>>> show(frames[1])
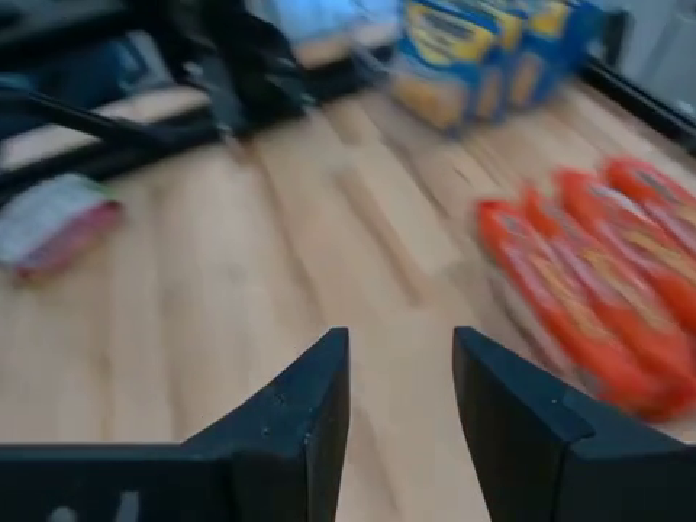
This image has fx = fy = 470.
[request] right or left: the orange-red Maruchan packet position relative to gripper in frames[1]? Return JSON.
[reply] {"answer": "right"}
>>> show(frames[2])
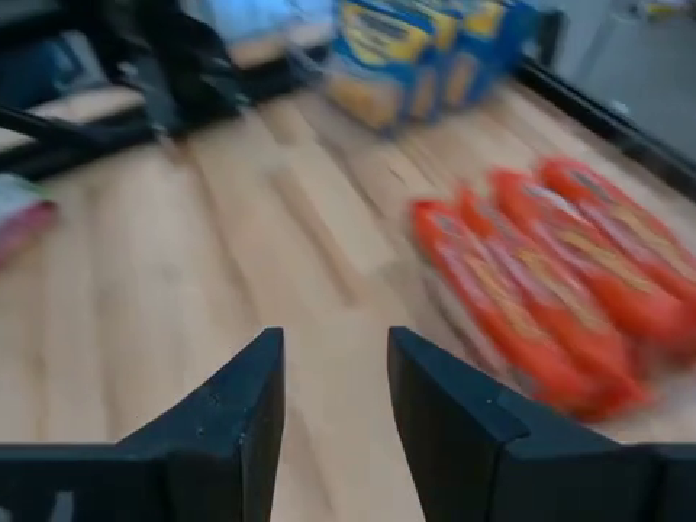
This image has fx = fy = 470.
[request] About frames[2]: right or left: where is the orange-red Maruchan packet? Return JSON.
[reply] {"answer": "right"}
